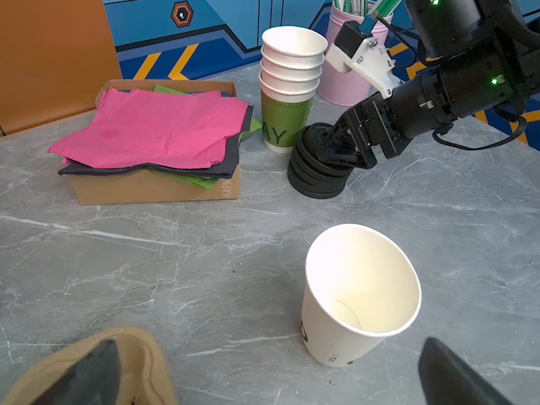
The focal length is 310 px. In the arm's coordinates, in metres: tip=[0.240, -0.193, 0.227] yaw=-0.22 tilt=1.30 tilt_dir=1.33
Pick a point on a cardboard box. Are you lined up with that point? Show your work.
Cardboard box: pixel (152, 190)
Going straight down, the gripper lands: below the picture
Offset right in the picture ≈ -0.131 m
Offset up in the picture ≈ 0.248 m
Picture right, in the arm's axes = (cos(yaw), sin(yaw)) = (cos(-0.22), sin(-0.22)) = (0.976, -0.218)
Picture up, in the arm's axes = (-sin(yaw), cos(yaw)) = (0.218, 0.976)
Move = offset right × picture right + offset up × picture up = -0.131 × (0.976, -0.218) + 0.248 × (0.218, 0.976) = (-0.074, 0.271) m
Target = tip + move = (0.240, -0.193) + (-0.074, 0.271) = (0.166, 0.078) m
Distance to move = √((-0.074)² + 0.271²) = 0.281 m
Lined up (within 0.02 m)? 0.281 ≥ 0.02, so no
